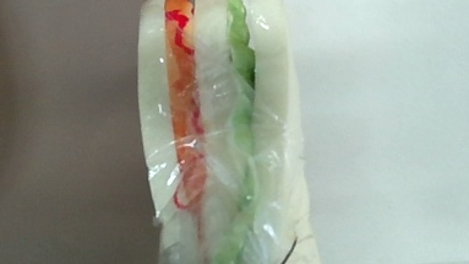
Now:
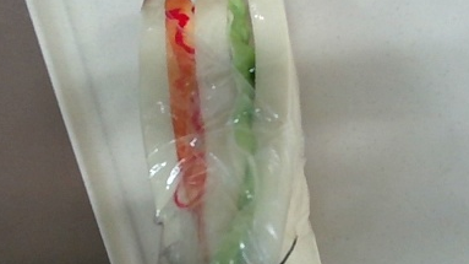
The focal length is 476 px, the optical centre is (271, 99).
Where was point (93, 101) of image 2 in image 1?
hidden
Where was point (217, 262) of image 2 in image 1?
moved
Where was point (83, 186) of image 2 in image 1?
hidden
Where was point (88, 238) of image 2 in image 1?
hidden
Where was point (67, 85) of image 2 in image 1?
hidden
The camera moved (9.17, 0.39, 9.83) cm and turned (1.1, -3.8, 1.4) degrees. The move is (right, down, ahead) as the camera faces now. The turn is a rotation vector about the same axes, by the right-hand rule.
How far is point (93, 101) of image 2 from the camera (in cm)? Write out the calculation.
Same point in image 1: hidden, so can't triangulate
Depth by eye ~ 22.1 cm
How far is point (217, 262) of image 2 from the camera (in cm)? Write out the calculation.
Same point in image 1: it moved, so can't triangulate
Depth by eye ~ 11.7 cm
